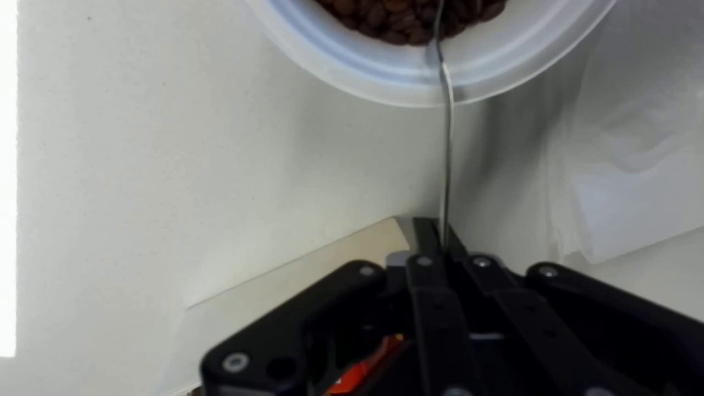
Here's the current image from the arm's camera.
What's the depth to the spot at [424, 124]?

210 millimetres

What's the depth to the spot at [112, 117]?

187 millimetres

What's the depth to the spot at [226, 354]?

87 millimetres

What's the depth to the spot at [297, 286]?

207 millimetres

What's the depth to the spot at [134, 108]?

187 millimetres

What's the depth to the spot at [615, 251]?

266 millimetres

